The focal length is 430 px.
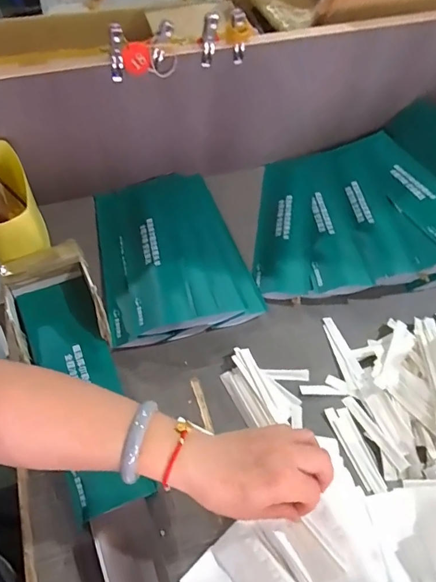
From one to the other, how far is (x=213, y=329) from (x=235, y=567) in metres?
0.259

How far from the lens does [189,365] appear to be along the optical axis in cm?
51.9

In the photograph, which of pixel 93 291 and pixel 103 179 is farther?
pixel 103 179

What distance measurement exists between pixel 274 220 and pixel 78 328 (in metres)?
0.321

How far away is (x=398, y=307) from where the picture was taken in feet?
1.972

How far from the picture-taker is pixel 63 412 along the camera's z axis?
0.326 meters

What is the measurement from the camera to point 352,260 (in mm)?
590

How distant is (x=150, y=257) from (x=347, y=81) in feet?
1.250

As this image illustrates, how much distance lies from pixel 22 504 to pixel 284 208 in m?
0.509

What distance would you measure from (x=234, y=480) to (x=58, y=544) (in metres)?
0.206

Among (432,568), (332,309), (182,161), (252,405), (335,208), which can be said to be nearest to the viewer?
(432,568)

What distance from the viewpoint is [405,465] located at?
45.7cm

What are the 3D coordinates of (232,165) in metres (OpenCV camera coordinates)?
(0.024, -0.214, 0.750)

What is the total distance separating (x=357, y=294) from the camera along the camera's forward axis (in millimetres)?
586

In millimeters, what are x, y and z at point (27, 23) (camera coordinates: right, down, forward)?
(-380, -532, 855)

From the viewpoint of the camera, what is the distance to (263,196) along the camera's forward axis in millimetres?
698

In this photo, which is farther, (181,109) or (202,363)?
(181,109)

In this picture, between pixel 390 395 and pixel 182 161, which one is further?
pixel 182 161

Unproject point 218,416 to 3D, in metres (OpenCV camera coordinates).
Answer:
(0.000, 0.144, 0.497)

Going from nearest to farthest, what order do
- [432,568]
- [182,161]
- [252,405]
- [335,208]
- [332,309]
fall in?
[432,568]
[252,405]
[332,309]
[335,208]
[182,161]

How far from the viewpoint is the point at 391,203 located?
0.641 m

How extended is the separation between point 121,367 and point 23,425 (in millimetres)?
194

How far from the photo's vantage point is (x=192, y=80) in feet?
1.906
